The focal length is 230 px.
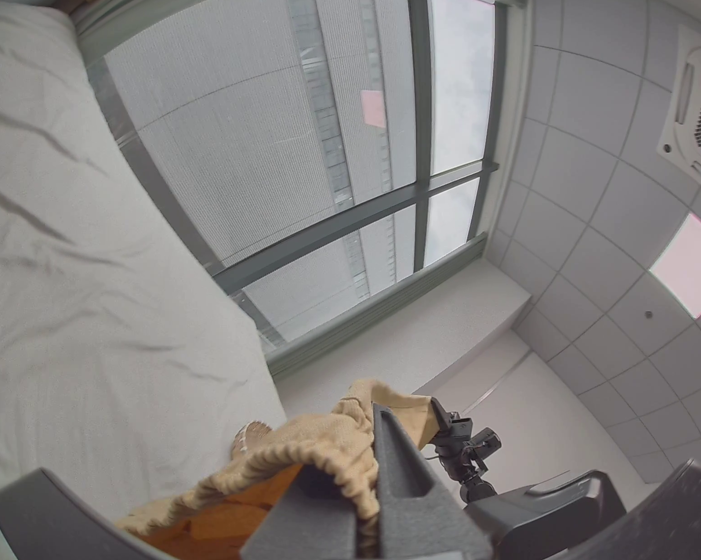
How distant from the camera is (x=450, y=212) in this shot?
83.06 inches

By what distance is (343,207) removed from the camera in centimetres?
157.0

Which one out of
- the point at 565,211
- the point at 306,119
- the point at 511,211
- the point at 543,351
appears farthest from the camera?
the point at 543,351

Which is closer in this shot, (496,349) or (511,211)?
(511,211)

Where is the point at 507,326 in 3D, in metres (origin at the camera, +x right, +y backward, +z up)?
(1.922, -2.502, -0.567)

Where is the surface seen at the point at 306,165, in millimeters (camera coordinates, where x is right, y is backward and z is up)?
(-253, -1252, 656)

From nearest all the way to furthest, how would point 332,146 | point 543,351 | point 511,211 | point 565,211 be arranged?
point 332,146 < point 565,211 < point 511,211 < point 543,351

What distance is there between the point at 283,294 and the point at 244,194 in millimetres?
746

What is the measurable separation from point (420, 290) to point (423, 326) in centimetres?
36.7

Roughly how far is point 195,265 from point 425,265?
2081 millimetres

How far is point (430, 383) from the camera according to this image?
1.972m

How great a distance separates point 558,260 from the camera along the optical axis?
1.754 meters

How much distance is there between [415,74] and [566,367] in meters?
3.393

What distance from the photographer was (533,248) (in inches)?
77.55

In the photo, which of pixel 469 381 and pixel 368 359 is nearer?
pixel 368 359

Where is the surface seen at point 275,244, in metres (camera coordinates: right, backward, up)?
(-0.486, -1.486, 0.231)

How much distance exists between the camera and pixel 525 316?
243.1cm

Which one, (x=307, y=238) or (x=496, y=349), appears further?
(x=496, y=349)

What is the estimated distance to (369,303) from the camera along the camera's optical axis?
6.808ft

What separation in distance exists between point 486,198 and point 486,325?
1322 mm

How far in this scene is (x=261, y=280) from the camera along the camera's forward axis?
1485mm

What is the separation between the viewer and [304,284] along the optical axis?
1709 millimetres

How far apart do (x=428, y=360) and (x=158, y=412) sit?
2018mm
